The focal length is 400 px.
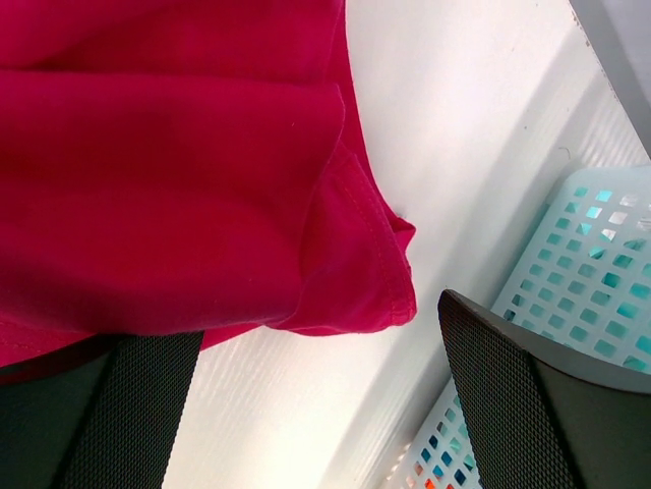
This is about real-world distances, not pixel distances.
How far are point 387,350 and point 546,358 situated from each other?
15.2cm

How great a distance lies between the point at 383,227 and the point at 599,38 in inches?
7.77

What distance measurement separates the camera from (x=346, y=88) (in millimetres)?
148

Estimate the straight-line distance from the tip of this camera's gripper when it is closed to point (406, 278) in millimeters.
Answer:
41

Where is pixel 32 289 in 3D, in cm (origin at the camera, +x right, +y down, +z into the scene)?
(-7.9, 1.2, 10.5)

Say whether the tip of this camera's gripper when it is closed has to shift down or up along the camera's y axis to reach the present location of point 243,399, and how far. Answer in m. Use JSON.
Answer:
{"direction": "down", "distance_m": 0.055}

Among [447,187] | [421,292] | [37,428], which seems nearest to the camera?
[37,428]

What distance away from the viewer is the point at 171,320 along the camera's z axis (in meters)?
0.11

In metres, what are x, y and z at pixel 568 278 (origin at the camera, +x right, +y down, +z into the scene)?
(0.131, 0.019, 0.214)

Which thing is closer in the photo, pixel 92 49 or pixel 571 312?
pixel 92 49

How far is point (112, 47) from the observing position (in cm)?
11.4

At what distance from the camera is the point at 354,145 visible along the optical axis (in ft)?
0.52

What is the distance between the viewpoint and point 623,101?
0.28 metres

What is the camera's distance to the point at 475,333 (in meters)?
0.11

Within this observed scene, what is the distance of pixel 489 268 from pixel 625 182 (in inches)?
3.30

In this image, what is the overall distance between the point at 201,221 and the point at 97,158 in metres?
0.04

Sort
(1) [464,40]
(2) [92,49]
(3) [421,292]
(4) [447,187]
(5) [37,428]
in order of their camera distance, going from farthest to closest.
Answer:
(3) [421,292] → (4) [447,187] → (1) [464,40] → (2) [92,49] → (5) [37,428]

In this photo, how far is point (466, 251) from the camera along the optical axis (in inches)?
9.07

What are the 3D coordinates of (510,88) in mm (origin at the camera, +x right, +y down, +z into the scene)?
(92, -79, 199)

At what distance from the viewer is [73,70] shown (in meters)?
0.11

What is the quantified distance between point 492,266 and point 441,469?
0.13 metres

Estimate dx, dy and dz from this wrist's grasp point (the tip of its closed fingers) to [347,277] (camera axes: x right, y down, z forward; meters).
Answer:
(0.011, -0.005, 0.010)

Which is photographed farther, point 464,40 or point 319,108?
point 464,40

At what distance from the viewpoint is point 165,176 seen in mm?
124

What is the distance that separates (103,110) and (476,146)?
167 mm

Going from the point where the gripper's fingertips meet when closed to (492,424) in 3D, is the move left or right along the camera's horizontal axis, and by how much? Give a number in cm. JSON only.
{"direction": "right", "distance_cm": 4.4}

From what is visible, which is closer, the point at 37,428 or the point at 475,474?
the point at 37,428
